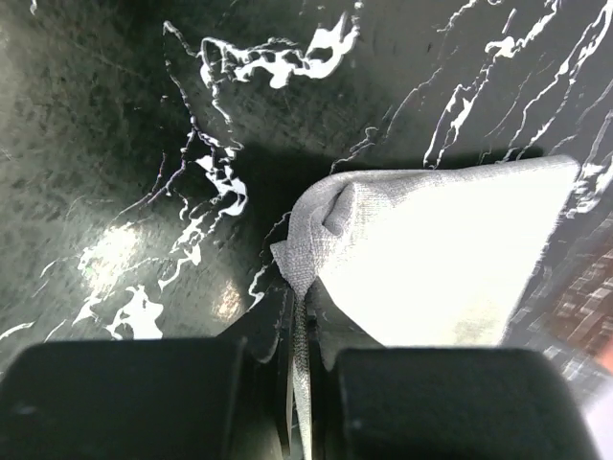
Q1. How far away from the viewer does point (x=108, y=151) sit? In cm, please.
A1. 13.2 centimetres

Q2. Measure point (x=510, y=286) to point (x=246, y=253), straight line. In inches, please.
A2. 9.1 inches

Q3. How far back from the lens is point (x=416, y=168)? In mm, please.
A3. 205 millimetres

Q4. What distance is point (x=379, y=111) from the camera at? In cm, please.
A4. 17.6 centimetres

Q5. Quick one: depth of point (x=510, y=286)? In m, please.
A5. 0.300 metres

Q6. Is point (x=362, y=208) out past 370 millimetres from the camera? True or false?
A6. false

